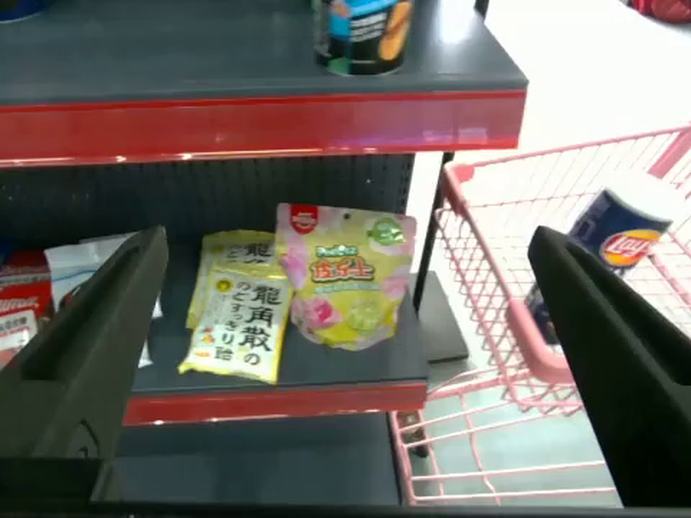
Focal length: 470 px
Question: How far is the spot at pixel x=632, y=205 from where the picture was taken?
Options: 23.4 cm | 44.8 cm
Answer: 44.8 cm

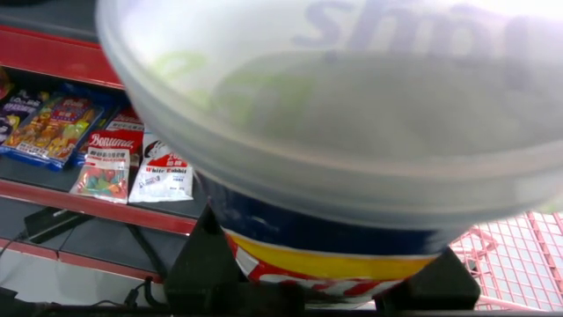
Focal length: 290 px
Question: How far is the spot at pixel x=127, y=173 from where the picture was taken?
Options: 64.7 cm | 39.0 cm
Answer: 64.7 cm

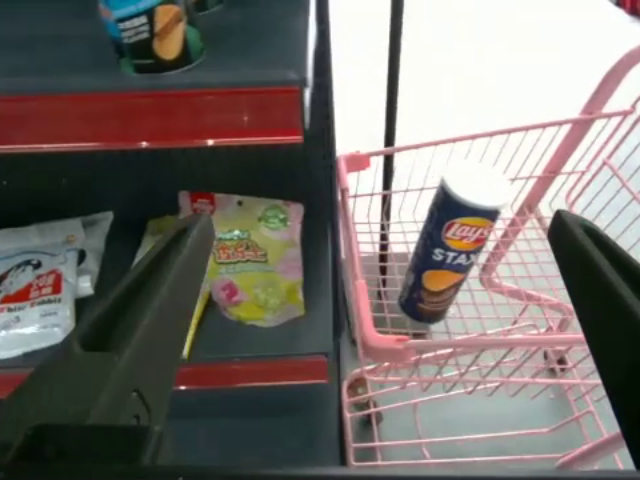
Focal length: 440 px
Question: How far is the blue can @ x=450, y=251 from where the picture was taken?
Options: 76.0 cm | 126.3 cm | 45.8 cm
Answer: 45.8 cm

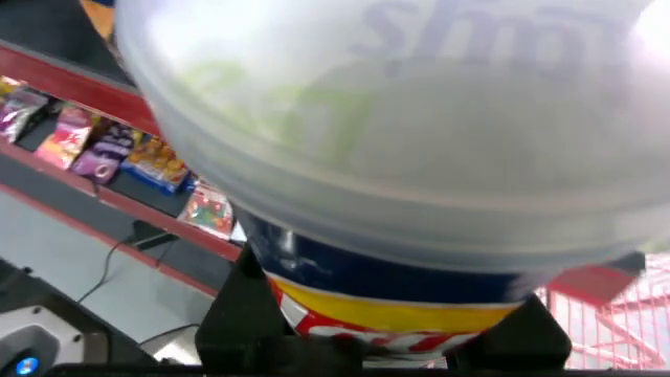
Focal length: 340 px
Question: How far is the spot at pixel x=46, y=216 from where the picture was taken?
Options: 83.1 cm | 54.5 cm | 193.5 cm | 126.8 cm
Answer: 126.8 cm

